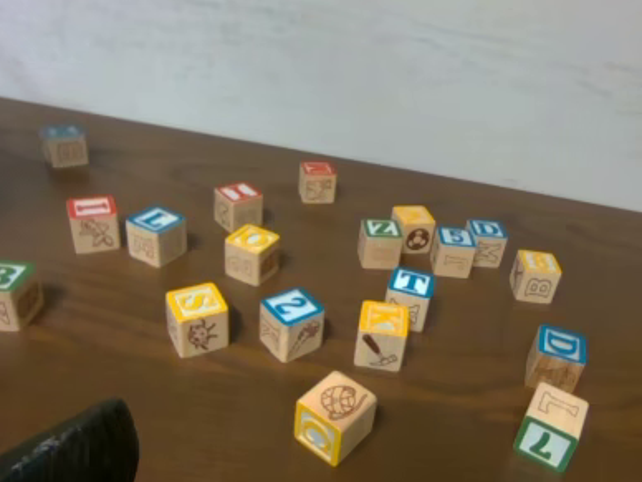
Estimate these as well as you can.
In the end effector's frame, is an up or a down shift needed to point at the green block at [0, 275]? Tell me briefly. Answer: Move down.
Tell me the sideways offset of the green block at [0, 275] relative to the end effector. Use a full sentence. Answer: For the fingers to line up with the green block at [0, 275], the hand should shift 23.8 centimeters to the left.
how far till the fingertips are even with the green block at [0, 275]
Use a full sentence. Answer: Along where the gripper points, the separation between its tips and the green block at [0, 275] is 20.5 centimeters.
